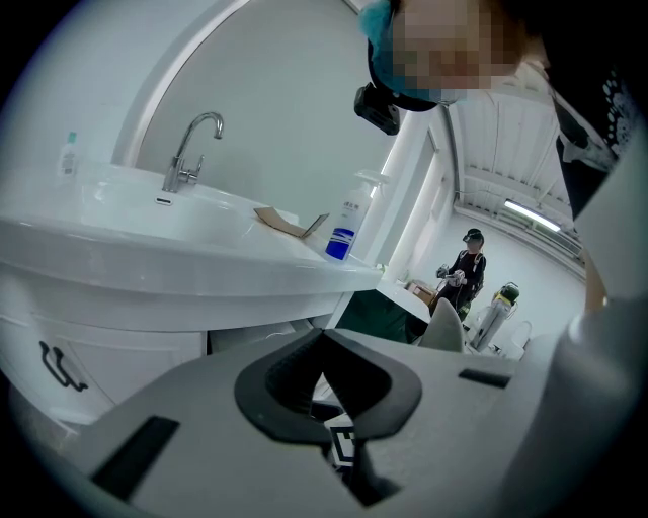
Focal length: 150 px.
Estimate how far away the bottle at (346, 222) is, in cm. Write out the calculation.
True size ~ 23.9 cm
Endpoints: (329, 255), (374, 172)
Apparent size = sqrt((374 - 329)**2 + (255 - 172)**2) = 94 px
Distance from the camera = focal length * true size / apparent size = 150 * 23.9 / 94 = 38.1 cm
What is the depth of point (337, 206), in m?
1.20
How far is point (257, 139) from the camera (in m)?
0.63
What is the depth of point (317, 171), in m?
0.94
